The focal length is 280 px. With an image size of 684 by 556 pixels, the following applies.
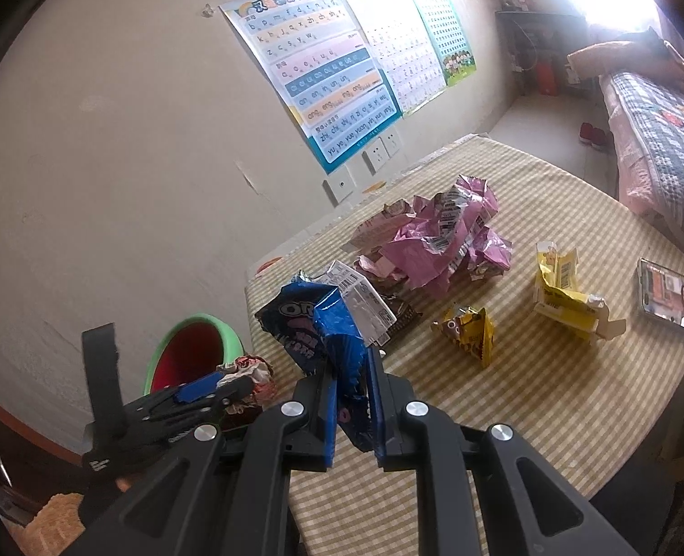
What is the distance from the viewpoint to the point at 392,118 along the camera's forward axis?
0.82 metres

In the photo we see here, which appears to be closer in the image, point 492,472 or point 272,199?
point 492,472

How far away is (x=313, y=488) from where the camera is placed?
0.678 feet

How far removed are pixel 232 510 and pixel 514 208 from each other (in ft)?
1.29

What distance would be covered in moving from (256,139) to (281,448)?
2.194 feet

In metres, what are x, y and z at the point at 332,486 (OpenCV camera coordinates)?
(-0.011, 0.190, 0.203)

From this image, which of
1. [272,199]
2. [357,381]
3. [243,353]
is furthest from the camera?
[272,199]

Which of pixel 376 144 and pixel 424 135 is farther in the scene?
pixel 424 135

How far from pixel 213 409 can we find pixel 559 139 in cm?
171.5

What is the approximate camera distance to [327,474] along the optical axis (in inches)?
8.34

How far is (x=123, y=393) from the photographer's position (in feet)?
1.70

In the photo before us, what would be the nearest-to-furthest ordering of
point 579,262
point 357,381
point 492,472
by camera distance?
point 492,472 → point 357,381 → point 579,262

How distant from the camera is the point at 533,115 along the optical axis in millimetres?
1234

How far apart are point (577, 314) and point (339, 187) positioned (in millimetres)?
714

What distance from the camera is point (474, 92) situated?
1.09m

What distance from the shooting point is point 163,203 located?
1.621 ft

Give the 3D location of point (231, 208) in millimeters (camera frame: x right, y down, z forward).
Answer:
(-259, -164, 607)

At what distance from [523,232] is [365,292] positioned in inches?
8.71

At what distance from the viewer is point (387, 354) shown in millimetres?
270

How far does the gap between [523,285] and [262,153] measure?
0.61 meters

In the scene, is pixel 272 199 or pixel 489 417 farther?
pixel 272 199

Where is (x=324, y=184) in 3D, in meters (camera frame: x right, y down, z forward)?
(-0.049, -0.263, 0.753)

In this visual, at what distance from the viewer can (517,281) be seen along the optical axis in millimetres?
251
